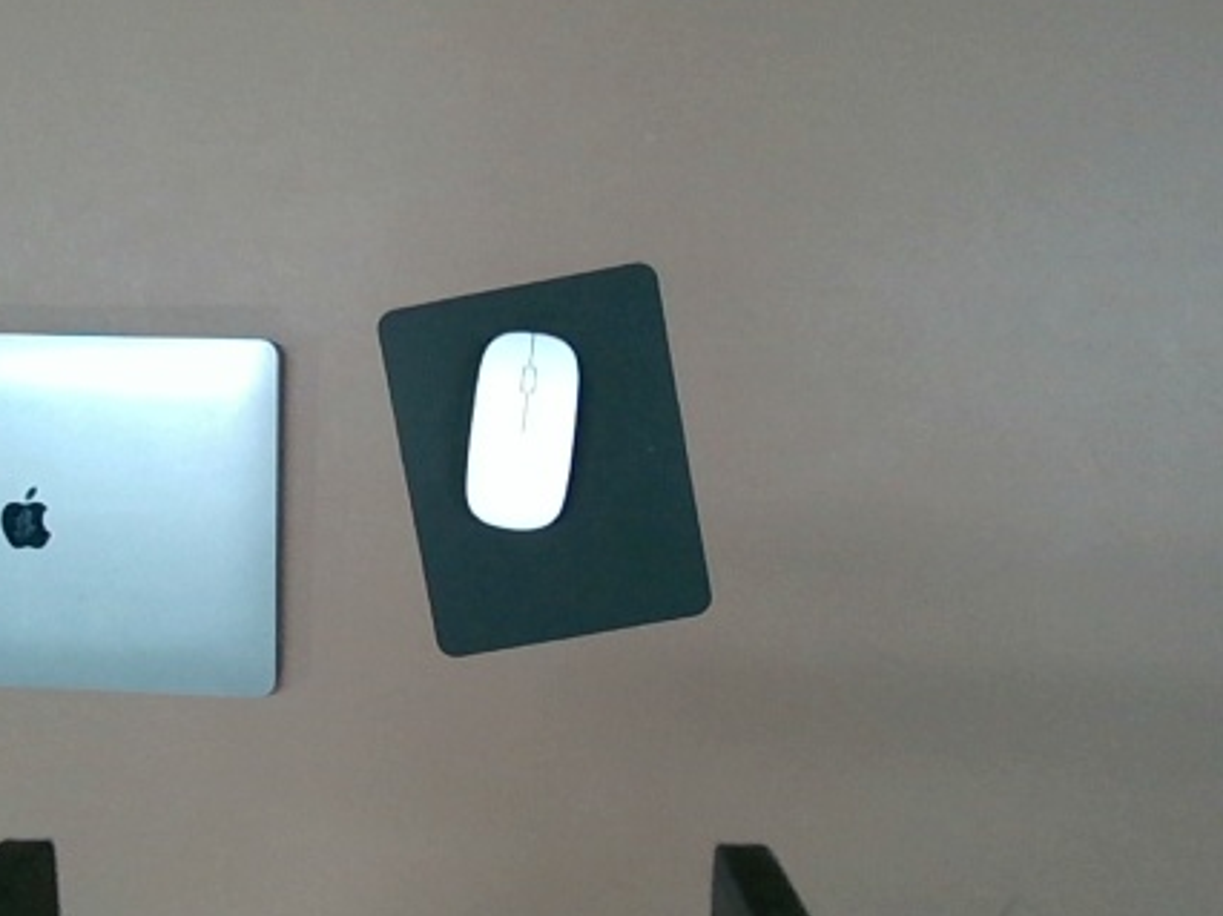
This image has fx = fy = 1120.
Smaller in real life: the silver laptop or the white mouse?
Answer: The white mouse.
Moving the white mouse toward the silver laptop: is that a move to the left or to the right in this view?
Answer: Left.
